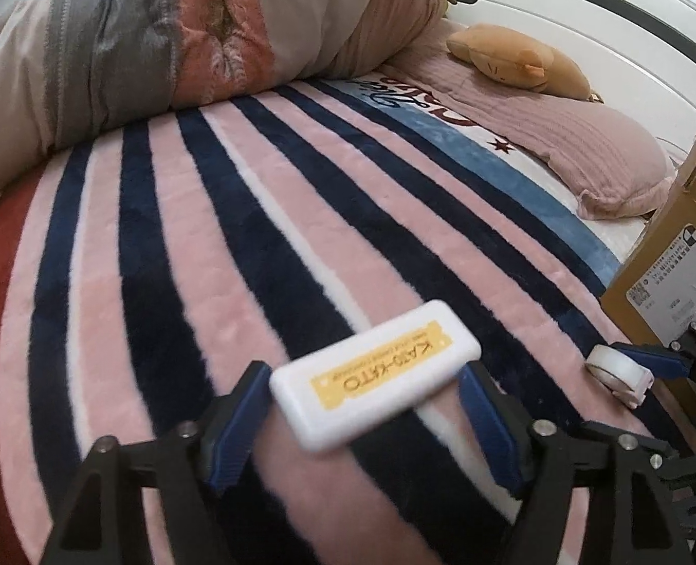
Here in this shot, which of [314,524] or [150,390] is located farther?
[150,390]

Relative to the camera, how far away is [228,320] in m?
0.135

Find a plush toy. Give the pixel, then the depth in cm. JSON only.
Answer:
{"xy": [522, 60], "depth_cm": 29.2}

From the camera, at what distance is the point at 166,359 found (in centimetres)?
11.6

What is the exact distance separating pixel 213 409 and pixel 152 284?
0.089m

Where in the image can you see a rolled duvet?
(161,47)

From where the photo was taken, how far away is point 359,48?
0.380m

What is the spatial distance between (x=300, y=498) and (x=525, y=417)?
7.9cm

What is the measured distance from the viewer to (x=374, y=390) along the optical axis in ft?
0.353

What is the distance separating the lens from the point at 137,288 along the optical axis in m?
0.138

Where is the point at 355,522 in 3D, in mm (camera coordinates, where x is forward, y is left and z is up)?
(87, -1, -84)

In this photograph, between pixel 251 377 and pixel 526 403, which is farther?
pixel 526 403

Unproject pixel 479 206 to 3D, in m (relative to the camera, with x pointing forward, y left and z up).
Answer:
(0.229, -0.103, 0.060)

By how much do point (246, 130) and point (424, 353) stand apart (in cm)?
27.0

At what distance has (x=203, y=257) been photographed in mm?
158

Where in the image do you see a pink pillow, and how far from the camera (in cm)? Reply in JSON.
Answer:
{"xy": [573, 139], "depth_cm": 27.3}

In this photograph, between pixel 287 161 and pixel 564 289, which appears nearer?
pixel 564 289

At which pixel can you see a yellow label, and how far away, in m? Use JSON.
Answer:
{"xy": [376, 375], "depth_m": 0.111}

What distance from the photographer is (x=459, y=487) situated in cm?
9.8

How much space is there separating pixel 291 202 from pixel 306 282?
0.071 meters

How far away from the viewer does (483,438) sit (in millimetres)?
86
